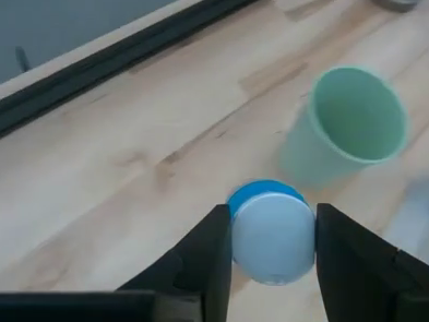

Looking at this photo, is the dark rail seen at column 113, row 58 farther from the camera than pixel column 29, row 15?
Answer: No.
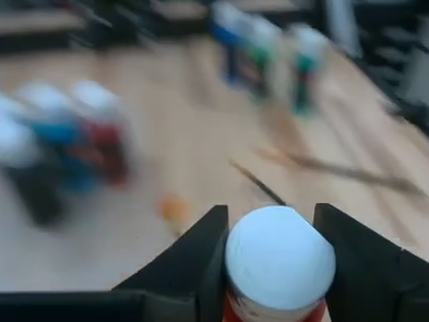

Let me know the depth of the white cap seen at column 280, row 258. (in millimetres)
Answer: 85 mm.
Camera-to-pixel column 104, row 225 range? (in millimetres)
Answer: 329 mm.
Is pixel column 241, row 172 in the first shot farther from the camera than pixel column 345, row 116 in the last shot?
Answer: No.
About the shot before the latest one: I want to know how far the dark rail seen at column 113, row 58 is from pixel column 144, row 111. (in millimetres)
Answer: 59 mm.
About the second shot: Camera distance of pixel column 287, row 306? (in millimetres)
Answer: 78 mm.
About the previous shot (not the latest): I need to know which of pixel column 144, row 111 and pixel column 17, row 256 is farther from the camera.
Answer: Pixel column 144, row 111.
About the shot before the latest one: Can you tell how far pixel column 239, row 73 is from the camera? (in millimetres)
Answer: 378 mm.
